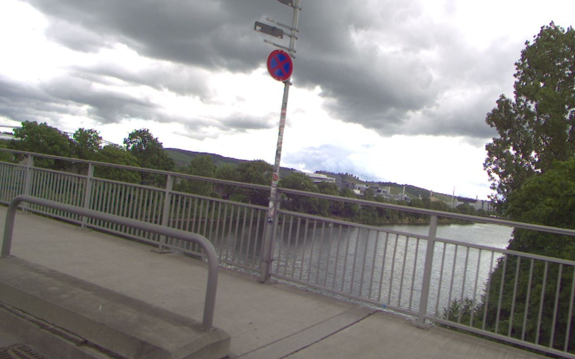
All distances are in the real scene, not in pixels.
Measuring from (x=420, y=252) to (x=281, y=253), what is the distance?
1.96 m

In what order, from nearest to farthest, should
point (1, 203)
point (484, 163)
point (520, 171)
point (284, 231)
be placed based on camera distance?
point (284, 231) → point (1, 203) → point (520, 171) → point (484, 163)

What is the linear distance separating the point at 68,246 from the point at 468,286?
6138 mm

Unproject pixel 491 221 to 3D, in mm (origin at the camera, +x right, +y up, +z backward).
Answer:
(2187, -433, -4444)

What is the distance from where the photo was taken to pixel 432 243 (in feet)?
15.8

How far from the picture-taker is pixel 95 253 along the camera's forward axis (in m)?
6.96

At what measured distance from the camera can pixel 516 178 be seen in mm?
32990

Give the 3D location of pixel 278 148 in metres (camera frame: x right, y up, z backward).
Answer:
(-0.11, 0.40, -5.99)

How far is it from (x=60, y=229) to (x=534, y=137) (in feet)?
109

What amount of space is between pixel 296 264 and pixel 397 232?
1.48 m

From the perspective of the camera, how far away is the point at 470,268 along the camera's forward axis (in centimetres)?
456

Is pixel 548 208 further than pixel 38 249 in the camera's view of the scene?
Yes

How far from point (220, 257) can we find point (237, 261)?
33 centimetres

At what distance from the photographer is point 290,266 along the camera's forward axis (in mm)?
5999

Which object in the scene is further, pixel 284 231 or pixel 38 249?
pixel 38 249

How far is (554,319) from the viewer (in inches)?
474

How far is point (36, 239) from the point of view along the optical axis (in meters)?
7.61

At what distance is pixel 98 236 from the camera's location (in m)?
8.50

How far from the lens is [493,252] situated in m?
4.43

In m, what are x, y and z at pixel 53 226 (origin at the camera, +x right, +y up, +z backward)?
(-4.71, -0.92, -9.14)

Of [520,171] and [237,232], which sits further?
[520,171]

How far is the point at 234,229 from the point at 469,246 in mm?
3525

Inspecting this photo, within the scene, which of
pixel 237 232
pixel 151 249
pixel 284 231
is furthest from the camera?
pixel 151 249
